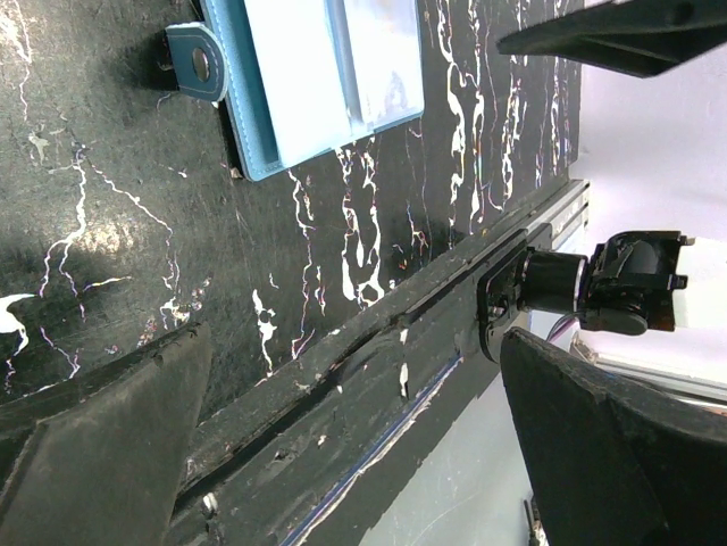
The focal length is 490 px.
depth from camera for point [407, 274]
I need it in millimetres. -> 333
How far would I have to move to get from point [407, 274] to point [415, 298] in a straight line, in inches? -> 1.1
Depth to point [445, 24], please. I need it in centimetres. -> 33.4
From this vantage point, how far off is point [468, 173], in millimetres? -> 394
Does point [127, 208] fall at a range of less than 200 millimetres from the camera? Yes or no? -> Yes
